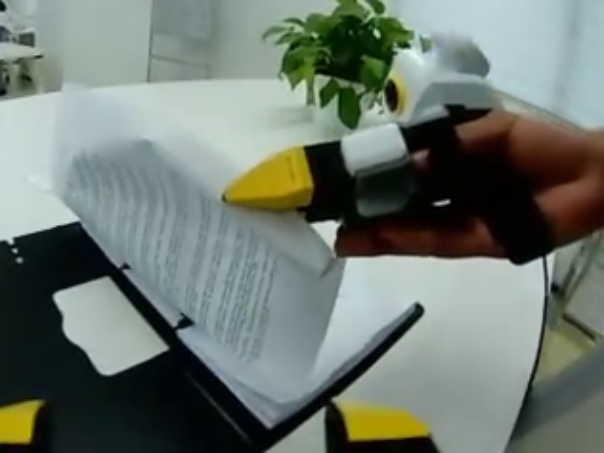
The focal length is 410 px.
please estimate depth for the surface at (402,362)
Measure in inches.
Depth: 13.1 in.
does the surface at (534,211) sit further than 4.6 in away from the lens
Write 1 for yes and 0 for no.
1
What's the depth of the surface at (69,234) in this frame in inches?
It's 14.8 in away.
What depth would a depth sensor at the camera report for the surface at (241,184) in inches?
Estimated at 8.3 in.
